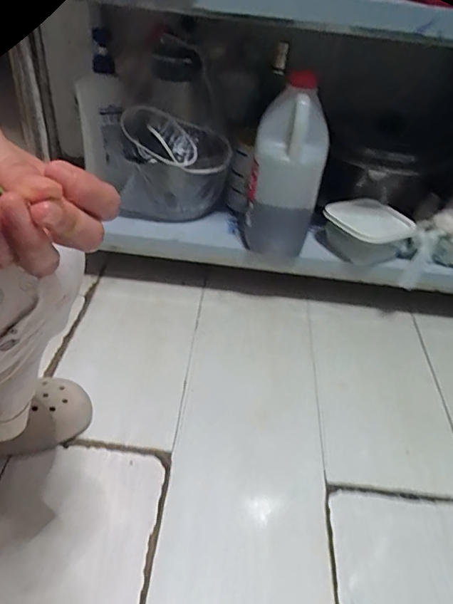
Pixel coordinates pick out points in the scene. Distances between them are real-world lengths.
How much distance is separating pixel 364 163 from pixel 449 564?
0.589 metres

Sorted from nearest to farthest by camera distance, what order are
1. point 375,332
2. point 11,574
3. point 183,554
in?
point 11,574 < point 183,554 < point 375,332

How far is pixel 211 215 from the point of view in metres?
0.806

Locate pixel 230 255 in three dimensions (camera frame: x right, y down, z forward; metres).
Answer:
(0.007, -0.078, 0.748)

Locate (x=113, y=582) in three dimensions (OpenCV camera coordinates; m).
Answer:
(-0.116, 0.289, 0.460)

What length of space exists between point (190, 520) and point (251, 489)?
3.30 inches

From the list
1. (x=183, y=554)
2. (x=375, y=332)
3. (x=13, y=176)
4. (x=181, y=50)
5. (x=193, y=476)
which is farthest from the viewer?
(x=375, y=332)

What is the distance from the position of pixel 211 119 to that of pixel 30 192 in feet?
1.916

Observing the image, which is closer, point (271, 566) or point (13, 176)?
point (13, 176)

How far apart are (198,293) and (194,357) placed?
0.149 m

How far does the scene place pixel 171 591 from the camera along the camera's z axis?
18.80 inches

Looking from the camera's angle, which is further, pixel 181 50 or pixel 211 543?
pixel 181 50

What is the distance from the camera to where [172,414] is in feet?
2.131

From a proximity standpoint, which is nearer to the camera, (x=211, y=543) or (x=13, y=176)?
(x=13, y=176)

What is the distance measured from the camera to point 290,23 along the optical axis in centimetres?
71.9

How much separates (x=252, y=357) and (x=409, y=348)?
269 millimetres

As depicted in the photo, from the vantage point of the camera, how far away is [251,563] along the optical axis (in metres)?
0.493

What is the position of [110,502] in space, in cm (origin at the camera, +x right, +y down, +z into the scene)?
(-13.7, 23.6, 52.6)

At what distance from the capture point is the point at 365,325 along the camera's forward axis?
31.13 inches

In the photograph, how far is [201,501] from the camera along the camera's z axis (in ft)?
1.821

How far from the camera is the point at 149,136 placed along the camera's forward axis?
674 millimetres

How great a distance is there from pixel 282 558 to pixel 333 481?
11.7cm

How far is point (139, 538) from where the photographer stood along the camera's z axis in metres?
0.496
